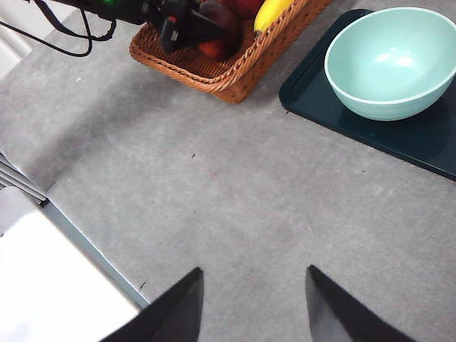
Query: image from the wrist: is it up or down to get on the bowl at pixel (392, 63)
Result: up
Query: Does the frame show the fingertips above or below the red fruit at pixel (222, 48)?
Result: below
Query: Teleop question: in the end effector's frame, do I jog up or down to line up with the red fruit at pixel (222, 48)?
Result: up
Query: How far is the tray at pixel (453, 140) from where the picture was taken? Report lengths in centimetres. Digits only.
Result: 33.5
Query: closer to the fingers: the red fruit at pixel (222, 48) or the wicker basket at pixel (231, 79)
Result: wicker basket
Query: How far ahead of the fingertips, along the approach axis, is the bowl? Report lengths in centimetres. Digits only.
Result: 30.6
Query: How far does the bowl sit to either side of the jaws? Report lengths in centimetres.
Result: 14.8 to the right
